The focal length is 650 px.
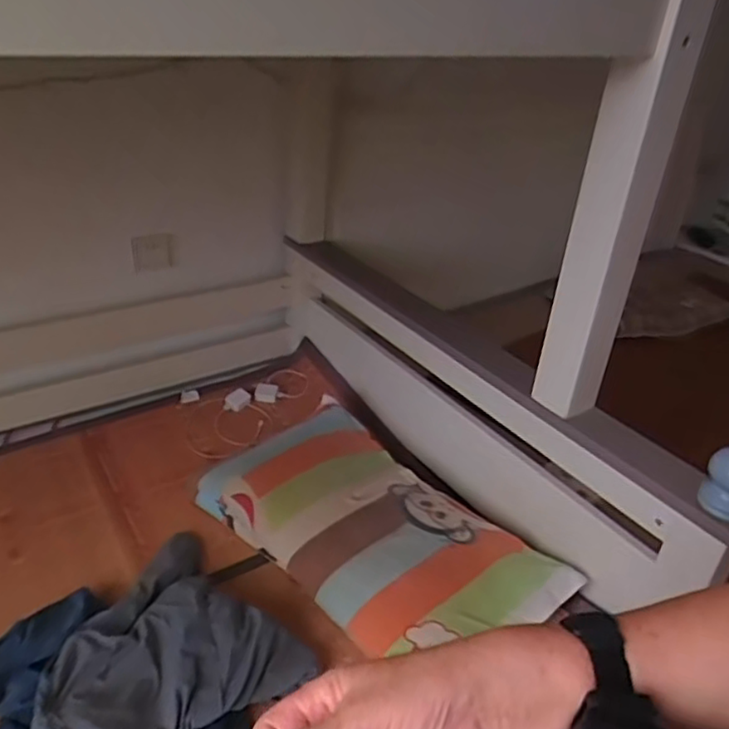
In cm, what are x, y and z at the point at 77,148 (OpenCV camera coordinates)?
(-61.3, -46.2, 139.2)

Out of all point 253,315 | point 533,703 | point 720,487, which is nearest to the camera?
point 533,703

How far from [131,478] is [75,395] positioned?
13.72 inches

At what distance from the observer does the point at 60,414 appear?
163.9 centimetres

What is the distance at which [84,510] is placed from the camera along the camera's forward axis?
4.509ft

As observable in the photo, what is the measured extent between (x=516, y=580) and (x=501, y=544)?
0.08 meters

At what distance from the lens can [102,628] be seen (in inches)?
41.44

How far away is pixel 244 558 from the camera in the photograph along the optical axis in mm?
1301

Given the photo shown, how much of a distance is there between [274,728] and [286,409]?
4.437ft

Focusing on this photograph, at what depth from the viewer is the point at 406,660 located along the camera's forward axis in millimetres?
344

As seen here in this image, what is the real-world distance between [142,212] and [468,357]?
85.4cm

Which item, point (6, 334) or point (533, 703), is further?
point (6, 334)

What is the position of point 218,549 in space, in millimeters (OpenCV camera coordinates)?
(-300, 380, 1338)

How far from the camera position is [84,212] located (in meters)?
1.51

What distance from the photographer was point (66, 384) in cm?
167.2

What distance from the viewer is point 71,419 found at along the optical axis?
1.63 metres

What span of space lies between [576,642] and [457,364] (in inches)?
37.08

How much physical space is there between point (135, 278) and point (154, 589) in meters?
0.82

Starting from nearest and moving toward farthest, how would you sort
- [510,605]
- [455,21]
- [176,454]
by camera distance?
[455,21]
[510,605]
[176,454]

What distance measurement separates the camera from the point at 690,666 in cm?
35.8

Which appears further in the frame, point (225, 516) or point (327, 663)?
point (225, 516)

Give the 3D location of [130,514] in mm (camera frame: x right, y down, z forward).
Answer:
(-492, 316, 1371)

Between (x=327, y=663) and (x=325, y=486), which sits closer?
(x=327, y=663)
